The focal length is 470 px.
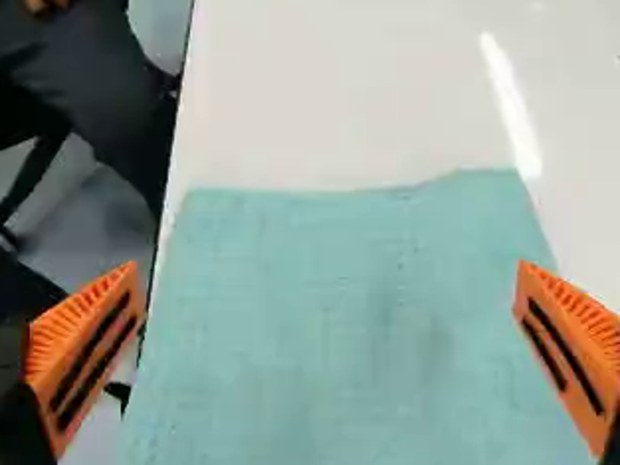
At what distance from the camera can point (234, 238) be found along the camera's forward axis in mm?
267

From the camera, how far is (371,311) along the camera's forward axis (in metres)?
0.24

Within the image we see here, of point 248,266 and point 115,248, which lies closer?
point 248,266

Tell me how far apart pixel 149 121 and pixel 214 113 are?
0.35 meters

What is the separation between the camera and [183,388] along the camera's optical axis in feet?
0.77

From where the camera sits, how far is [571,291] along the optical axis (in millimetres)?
152

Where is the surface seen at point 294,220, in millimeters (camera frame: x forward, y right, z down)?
(270, -9, -7)

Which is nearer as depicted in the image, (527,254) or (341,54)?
(527,254)

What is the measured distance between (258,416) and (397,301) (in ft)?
0.28

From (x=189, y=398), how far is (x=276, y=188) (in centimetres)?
12.2

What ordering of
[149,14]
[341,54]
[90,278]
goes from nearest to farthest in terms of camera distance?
[341,54]
[90,278]
[149,14]

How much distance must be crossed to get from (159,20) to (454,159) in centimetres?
149.3

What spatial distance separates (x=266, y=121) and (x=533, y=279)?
202mm

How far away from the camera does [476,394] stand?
0.22m

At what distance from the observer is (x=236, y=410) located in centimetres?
22.8

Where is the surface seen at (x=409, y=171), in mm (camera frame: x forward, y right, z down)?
(287, 61, -38)

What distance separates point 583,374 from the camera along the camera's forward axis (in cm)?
13.6

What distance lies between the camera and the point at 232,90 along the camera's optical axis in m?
0.33

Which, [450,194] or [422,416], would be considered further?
[450,194]

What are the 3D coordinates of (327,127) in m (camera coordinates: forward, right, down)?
(0.306, 0.012, -0.070)

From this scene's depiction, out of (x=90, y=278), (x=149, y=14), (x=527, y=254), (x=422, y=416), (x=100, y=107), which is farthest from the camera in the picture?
(x=149, y=14)

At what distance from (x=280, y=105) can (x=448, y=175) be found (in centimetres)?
12.3

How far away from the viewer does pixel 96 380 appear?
0.515 ft
